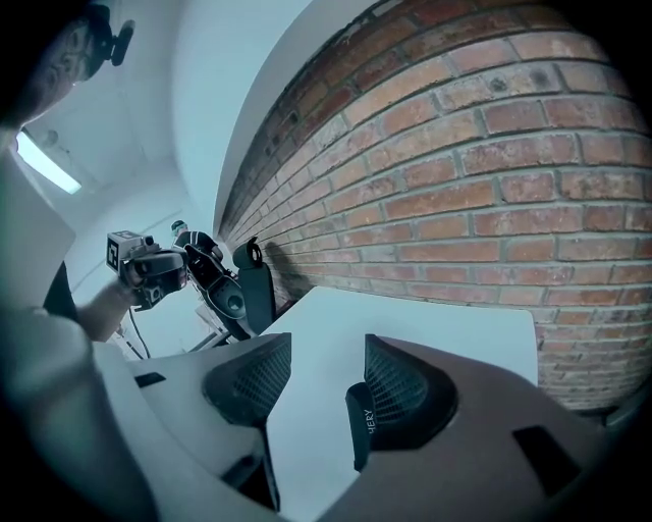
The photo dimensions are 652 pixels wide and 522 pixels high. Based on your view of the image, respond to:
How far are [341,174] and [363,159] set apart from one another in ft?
0.24

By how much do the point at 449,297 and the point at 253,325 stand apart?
42.33 inches

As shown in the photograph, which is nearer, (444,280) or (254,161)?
(444,280)

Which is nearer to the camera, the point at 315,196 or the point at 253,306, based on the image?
the point at 315,196

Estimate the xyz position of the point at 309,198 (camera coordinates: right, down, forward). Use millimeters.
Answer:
(-60, -212, 498)

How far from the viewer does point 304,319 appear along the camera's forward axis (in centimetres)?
57.1

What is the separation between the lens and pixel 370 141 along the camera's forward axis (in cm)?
28.0

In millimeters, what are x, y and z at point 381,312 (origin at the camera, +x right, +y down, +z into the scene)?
(167, 159, 448)

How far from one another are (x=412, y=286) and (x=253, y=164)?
81.0cm

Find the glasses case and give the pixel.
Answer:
[362, 427]

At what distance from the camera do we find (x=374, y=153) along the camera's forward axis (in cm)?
29.1

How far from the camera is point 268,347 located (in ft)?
0.25

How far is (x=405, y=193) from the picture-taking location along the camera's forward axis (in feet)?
0.97

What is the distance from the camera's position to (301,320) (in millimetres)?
572

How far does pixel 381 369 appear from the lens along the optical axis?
8.1 centimetres

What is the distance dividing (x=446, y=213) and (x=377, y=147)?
0.659 feet

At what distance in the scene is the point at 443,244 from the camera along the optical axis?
0.962ft
